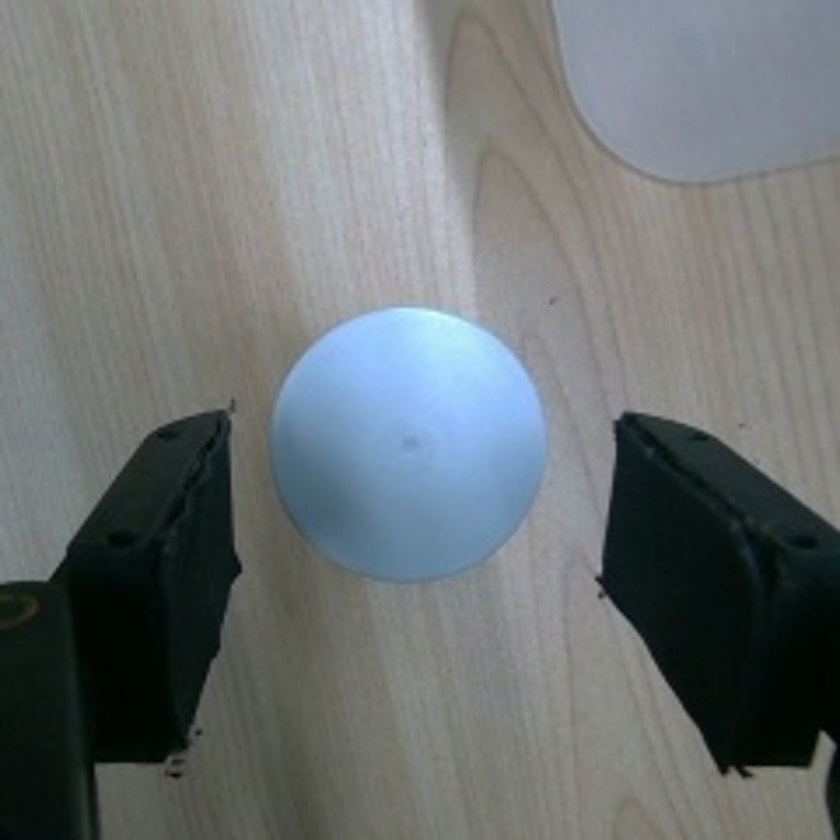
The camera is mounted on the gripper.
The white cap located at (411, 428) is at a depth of 4.2 in.
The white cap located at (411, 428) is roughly 1.5 in across.
